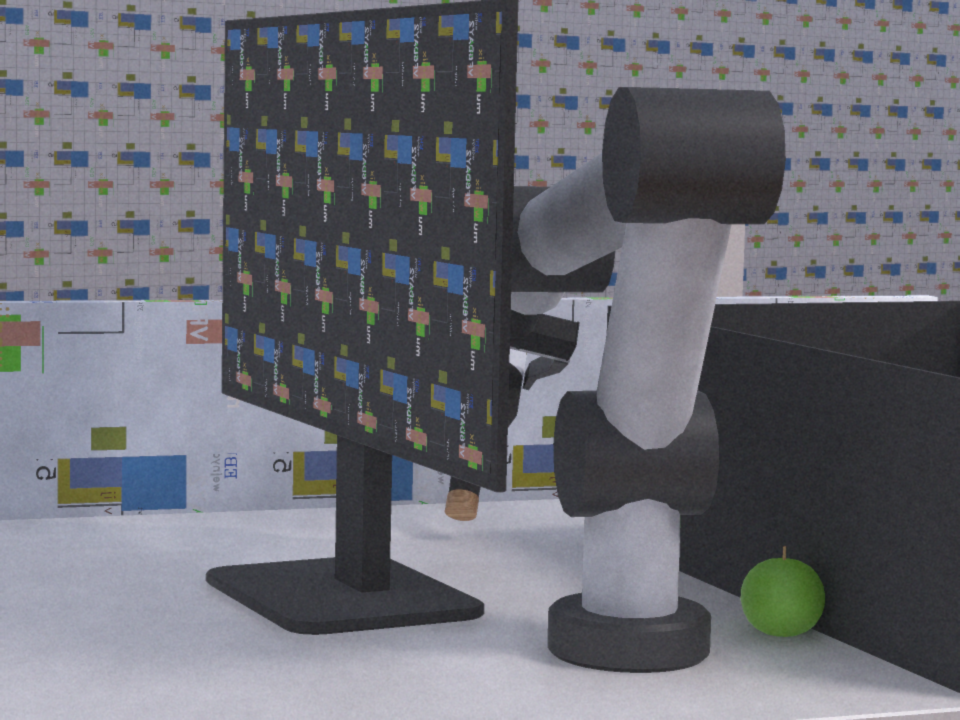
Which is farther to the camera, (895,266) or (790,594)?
(895,266)

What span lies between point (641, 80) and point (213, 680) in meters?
4.227

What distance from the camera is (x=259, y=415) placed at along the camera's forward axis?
2124mm

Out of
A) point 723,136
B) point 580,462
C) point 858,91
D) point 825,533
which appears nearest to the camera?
point 723,136

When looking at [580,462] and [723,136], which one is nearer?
[723,136]

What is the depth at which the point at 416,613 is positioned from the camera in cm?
167.0

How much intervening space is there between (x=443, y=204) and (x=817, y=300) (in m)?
0.844

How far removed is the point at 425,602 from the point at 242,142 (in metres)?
0.469

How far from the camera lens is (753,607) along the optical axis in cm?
164.6

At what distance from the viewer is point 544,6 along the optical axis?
5.366 m

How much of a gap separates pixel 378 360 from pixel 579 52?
3.870 meters

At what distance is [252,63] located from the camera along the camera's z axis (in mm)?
1887

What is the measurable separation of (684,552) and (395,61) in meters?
0.531

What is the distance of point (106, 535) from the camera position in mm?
1993

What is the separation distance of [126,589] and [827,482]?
577 mm

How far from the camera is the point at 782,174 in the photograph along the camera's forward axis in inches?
55.94

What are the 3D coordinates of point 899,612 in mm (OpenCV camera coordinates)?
(307, 185, 1577)

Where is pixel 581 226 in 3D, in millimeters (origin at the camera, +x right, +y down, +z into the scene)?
(77, -101, 1632)

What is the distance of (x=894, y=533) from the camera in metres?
1.581

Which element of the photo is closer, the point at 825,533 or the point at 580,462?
the point at 580,462

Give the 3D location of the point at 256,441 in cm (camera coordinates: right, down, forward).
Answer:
(-22.1, 8.0, 212.6)

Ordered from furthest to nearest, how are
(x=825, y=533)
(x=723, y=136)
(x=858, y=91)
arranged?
(x=858, y=91)
(x=825, y=533)
(x=723, y=136)

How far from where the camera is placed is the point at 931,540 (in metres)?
1.537
